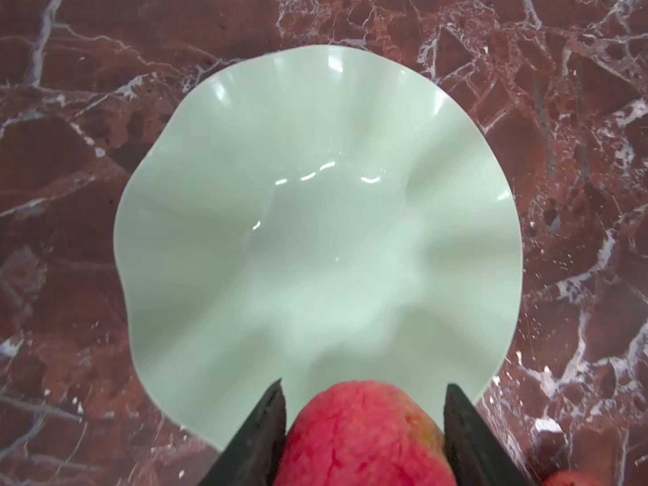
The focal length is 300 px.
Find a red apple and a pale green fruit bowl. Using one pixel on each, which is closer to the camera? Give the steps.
Red apple: at (365, 443), depth: about 7.2 cm
Pale green fruit bowl: at (319, 224), depth: about 22.0 cm
Depths: 7.2 < 22.0
Answer: red apple
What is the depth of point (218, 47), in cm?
22.5
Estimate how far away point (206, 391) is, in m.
0.151
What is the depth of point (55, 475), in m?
0.176
